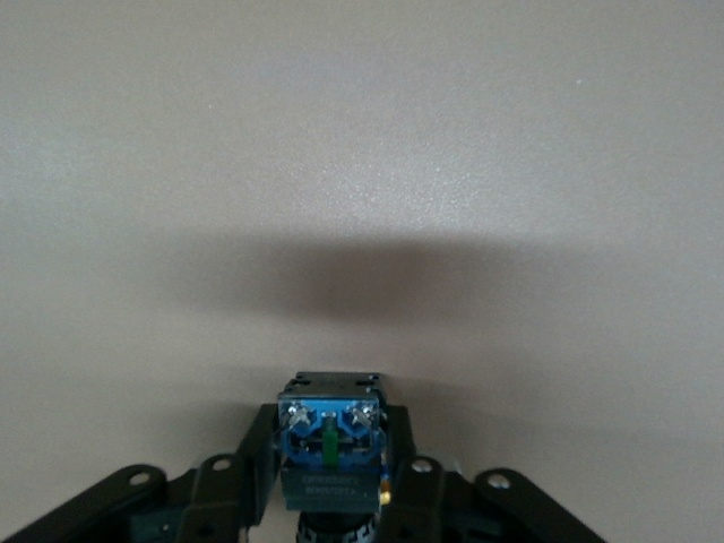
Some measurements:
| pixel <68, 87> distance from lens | 16.6 centimeters. |
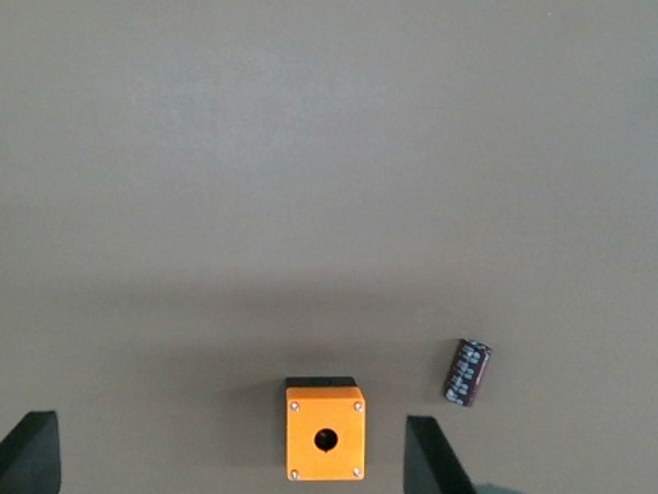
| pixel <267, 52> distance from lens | 56.8 centimeters. |
